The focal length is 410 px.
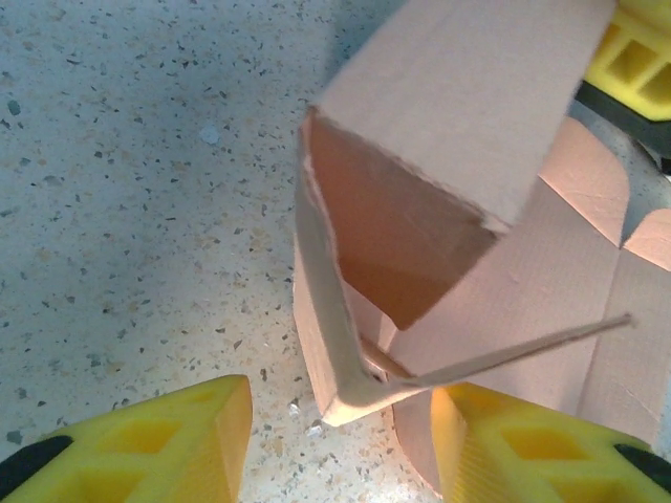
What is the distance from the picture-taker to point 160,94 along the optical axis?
157 millimetres

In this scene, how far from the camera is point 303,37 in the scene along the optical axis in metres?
0.191

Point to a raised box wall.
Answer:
(461, 94)

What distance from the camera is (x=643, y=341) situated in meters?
0.225

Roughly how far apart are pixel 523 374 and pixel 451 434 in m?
0.128

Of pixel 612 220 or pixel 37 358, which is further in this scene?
pixel 612 220

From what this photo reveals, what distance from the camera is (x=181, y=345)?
0.452ft

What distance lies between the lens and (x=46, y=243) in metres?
0.130

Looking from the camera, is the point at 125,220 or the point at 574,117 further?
the point at 574,117

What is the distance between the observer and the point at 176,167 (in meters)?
0.153

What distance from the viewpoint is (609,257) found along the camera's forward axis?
23.3 cm

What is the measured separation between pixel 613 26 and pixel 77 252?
0.546 ft

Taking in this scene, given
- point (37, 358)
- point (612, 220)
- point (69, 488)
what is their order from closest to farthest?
1. point (69, 488)
2. point (37, 358)
3. point (612, 220)

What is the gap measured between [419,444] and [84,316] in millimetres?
130

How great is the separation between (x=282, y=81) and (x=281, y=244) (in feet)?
0.247

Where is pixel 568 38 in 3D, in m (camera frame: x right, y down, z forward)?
(0.050, -0.045, 0.086)

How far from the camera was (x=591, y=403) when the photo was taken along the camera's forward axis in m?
0.200

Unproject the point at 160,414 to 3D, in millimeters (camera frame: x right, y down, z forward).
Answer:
(-31, 29, 72)
